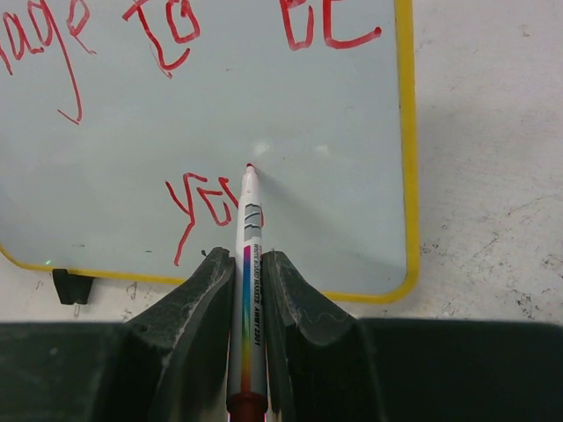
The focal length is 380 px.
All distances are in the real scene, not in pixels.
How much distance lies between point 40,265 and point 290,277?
0.299 m

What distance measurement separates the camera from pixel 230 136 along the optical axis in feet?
0.634

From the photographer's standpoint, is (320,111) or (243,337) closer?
(243,337)

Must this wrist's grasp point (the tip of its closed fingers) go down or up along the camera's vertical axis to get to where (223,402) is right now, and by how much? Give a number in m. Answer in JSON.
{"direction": "down", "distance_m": 0.030}

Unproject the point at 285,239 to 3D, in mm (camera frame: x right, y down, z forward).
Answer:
(2, 16, 215)

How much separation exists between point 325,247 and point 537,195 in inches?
5.29

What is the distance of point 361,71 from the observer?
158 millimetres

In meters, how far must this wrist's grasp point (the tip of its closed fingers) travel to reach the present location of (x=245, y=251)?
0.013

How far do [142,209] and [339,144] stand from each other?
0.136 meters

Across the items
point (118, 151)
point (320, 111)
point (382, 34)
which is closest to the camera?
point (382, 34)

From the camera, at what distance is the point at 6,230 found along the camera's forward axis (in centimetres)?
30.8

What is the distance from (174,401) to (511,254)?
22.9 centimetres

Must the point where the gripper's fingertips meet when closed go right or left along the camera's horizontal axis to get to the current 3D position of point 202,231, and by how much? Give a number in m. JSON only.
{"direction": "left", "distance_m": 0.035}

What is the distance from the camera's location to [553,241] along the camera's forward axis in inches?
8.81

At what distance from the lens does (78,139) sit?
228mm

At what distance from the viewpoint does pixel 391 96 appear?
15.9 centimetres

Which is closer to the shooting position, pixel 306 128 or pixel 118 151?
pixel 306 128

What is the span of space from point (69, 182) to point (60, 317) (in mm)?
144

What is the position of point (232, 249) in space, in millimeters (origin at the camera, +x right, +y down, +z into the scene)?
(-30, 23, 232)

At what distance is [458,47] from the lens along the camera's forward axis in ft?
0.955

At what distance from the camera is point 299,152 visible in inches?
7.29

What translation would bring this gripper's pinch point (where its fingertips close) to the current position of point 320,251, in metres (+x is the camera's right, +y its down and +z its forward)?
(0.034, 0.004, 0.062)

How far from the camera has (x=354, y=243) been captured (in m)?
0.201

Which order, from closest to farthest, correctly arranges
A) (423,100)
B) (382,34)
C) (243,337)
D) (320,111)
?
1. (243,337)
2. (382,34)
3. (320,111)
4. (423,100)

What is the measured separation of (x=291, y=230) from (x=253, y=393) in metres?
0.124

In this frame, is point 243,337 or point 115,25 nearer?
point 243,337

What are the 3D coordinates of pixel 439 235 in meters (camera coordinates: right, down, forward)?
(0.098, 0.015, 0.245)
